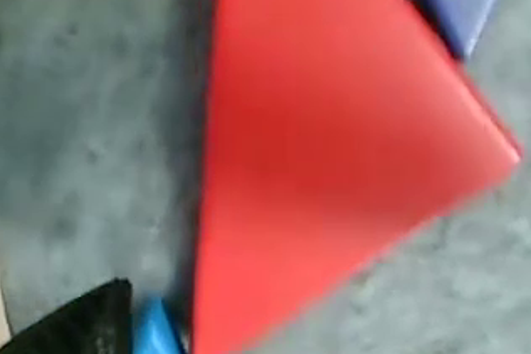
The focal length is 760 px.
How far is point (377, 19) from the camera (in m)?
0.106
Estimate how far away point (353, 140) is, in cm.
11.4
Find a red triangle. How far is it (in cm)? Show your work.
Pixel: (350, 133)
Edges: (210, 80), (481, 99)
Span in pixels = √((481 − 210)² + (99 − 80)²) = 272 px
Physical span ≈ 4.0 cm
Depth = focal length × physical span ÷ span in pixels = 760 × 4.0 ÷ 272 = 11.2 cm
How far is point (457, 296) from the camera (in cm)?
13.9
